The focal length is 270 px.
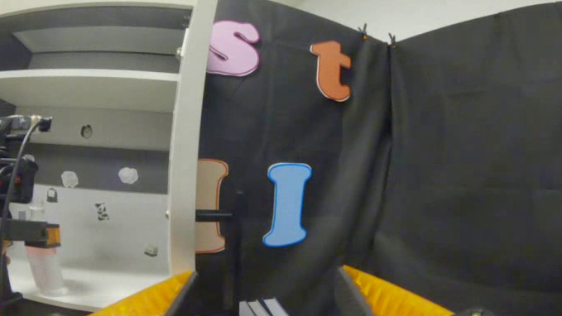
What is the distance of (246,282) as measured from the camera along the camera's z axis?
0.770m

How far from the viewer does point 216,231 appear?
73.8 centimetres

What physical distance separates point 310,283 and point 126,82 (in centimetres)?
88.3

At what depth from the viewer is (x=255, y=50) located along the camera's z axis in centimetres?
78.0

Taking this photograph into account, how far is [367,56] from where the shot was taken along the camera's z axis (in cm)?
91.9

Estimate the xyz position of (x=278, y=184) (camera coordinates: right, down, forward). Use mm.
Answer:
(-7, 94, 802)

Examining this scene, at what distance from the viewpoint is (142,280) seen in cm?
46.8

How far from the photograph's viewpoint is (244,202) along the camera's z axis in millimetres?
767

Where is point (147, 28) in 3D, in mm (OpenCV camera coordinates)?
(-267, -306, 429)

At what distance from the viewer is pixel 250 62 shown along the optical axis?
2.537ft

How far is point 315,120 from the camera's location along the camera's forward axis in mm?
849

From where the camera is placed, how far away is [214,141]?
741 millimetres

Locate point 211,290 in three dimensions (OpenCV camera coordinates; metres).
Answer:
(-0.215, 0.483, 0.721)

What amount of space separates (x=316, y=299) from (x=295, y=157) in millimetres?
603

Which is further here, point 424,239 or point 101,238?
point 424,239

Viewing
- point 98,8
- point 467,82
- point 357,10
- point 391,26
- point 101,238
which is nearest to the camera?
point 98,8

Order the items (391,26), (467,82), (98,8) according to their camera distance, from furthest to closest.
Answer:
(391,26) → (467,82) → (98,8)

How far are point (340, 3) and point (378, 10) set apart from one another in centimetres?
37.3

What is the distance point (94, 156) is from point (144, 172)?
137 millimetres

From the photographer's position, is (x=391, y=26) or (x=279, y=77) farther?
(x=391, y=26)

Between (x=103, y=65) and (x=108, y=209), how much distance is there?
40.8cm

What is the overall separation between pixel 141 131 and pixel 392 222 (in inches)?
33.45

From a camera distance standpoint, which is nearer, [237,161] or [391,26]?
[237,161]
